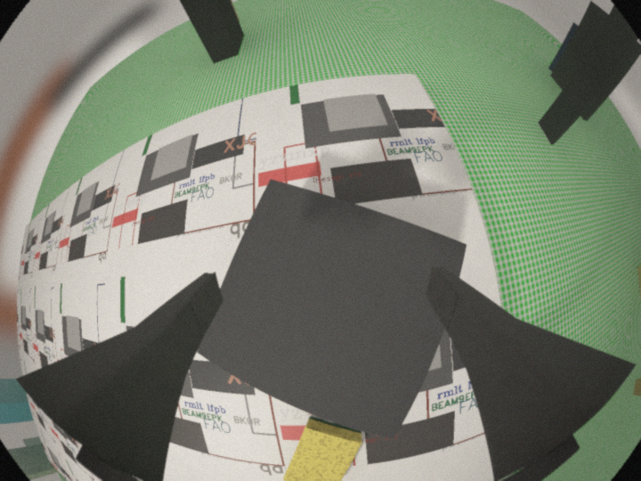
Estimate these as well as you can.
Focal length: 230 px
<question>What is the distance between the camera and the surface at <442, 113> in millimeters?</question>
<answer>Close to 1005mm.</answer>
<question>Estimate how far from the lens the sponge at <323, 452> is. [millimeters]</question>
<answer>That's 159mm.</answer>
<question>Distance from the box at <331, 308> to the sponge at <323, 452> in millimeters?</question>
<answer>Just about 156mm.</answer>
